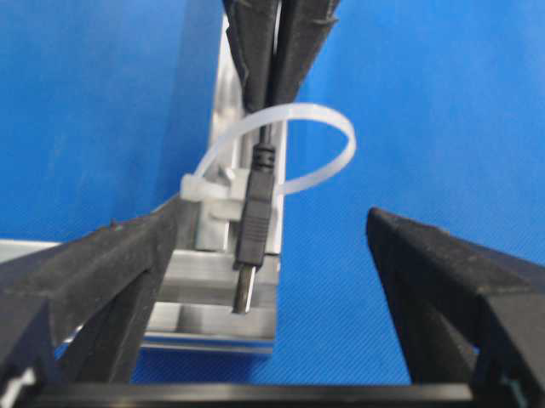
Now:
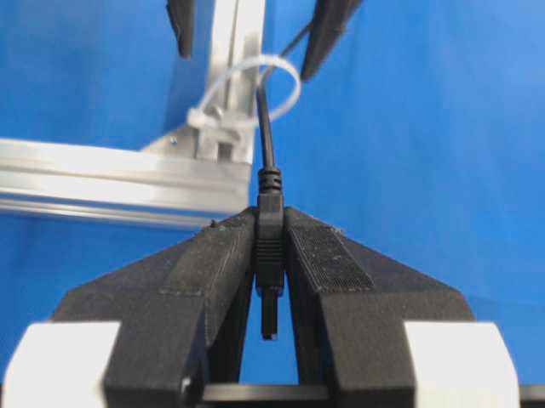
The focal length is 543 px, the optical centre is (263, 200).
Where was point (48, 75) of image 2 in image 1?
out of view
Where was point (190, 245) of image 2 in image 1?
on the gripper
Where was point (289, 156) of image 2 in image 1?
[338, 223]
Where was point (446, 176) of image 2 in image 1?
out of view
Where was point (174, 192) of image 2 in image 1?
[164, 309]
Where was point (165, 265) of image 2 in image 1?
on the gripper
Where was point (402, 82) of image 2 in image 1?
[497, 98]
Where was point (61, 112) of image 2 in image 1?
[14, 174]
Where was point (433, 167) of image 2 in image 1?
out of view
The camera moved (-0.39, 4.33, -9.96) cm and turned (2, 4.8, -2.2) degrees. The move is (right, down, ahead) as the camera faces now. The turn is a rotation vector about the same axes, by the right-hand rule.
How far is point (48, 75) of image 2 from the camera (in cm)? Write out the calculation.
In image 1: out of view, so can't triangulate
Depth by eye ≈ 32.4 cm
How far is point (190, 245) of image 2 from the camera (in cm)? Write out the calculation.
In image 1: it moves with the camera, so can't triangulate
Depth by eye ≈ 10.4 cm
